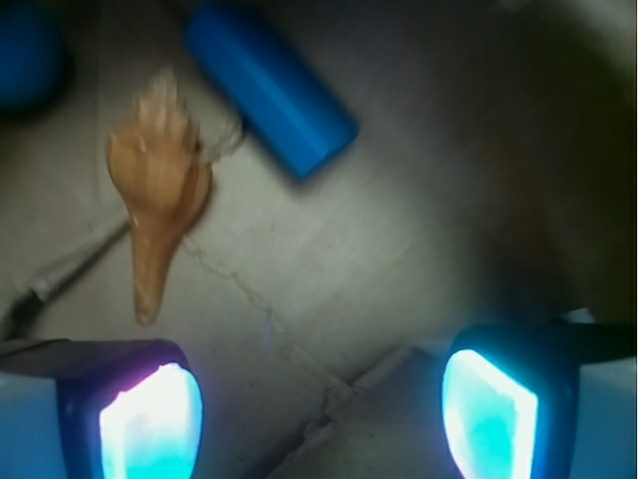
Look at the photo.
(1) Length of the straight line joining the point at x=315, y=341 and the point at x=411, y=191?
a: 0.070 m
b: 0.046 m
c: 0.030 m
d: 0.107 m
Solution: a
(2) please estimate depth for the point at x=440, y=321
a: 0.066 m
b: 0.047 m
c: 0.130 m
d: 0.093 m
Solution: c
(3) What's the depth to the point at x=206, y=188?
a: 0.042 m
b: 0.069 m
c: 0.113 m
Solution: c
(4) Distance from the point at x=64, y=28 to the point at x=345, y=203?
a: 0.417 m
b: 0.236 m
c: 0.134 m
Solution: c
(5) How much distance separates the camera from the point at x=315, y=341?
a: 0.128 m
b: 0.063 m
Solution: a
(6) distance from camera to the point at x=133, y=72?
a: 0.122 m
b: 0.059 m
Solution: a
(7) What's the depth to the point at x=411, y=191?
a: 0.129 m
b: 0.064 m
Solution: a
